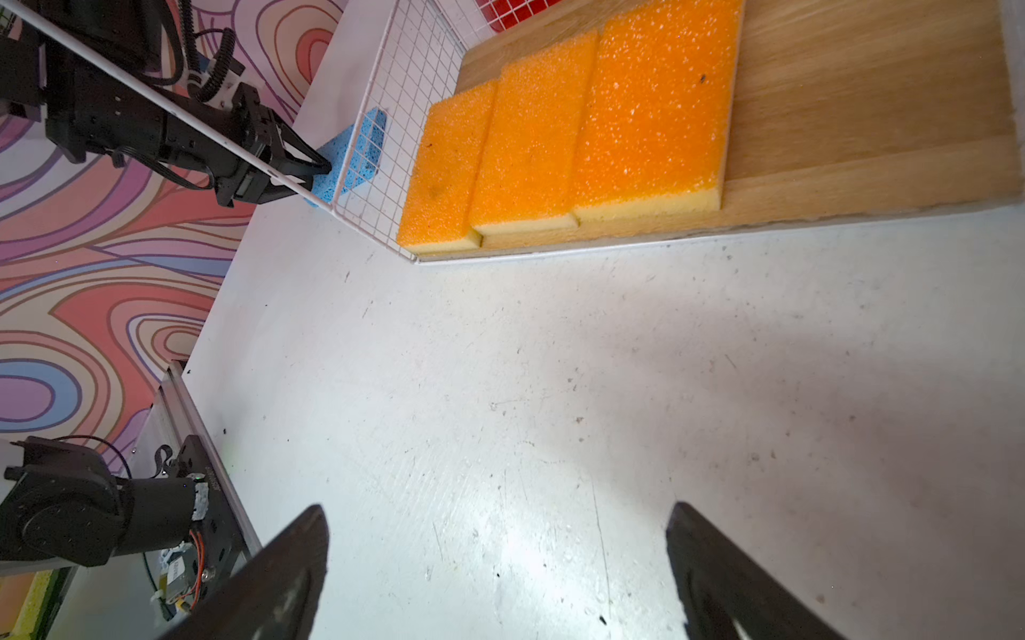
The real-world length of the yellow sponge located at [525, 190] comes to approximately 0.12 m.
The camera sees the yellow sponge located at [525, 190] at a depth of 0.21 m.
